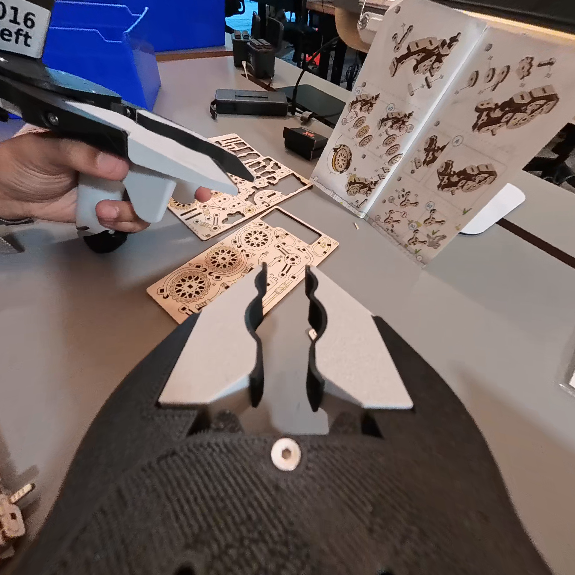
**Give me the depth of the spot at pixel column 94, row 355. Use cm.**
17.1 cm

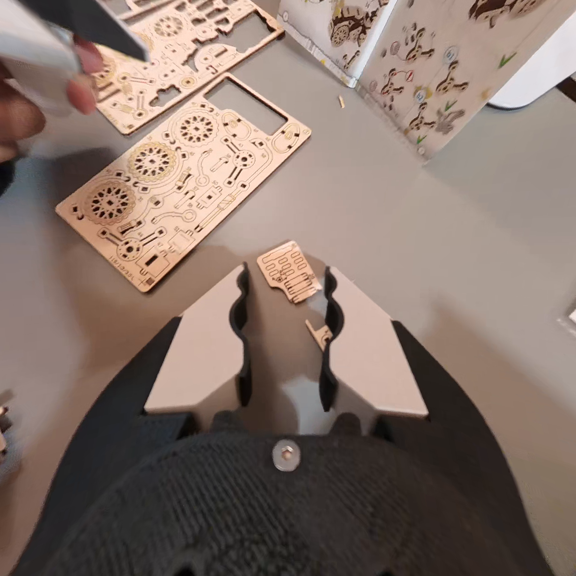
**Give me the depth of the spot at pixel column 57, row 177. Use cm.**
17.1 cm

